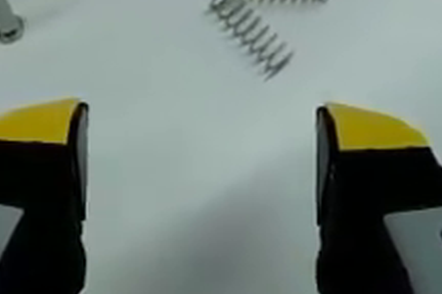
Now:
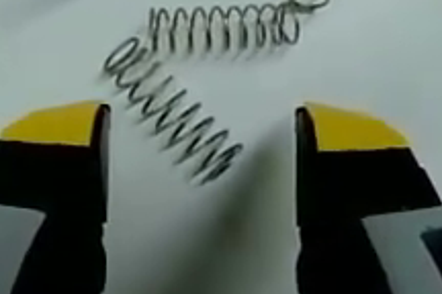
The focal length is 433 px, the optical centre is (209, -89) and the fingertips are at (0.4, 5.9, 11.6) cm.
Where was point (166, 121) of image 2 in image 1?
[248, 36]
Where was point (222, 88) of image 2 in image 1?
[282, 21]
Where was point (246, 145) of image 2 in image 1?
[296, 54]
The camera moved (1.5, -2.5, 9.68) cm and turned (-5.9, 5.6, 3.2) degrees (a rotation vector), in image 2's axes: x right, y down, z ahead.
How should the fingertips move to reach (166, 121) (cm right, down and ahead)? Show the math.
In image 1: (248, 36)
Lens distortion: too large to triangulate
Depth by eye ≈ 12.7 cm
Right of the camera ≈ -1.4 cm
Down from the camera ≈ 6.8 cm
Offset = (right, down, depth) - fingertips = (-1.4, 6.8, 12.7) - (0.4, 5.9, 11.6) = (-1.8, 0.9, 1.1) cm
Is that point where the fingertips would close? maybe
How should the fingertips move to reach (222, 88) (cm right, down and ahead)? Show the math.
In image 1: (282, 21)
Lens distortion: noticeable, but triangulation still works here
With the camera's turn undone = (282, 21) rotated by (5.9, -5.6, -3.2) degrees = (243, -29)
Parallax in y = -29 - 88 = -117 px
Pixels from centre = -29 - (-89) = 60 px
Depth = (focal length * move down - pixels from centre * move ahead) / parallax = (433 * (-2.5) - 60 * 9.68) / (-117) = (-1082.5 - 580.8) / (-117) = -1663.3 / (-117) = 14.2 cm
Right of the camera ≈ 0.4 cm
Down from the camera ≈ 6.2 cm
Offset = (right, down, depth) - fingertips = (0.4, 6.2, 14.2) - (0.4, 5.9, 11.6) = (0.0, 0.3, 2.6) cm
Is that point where the fingertips would close? no
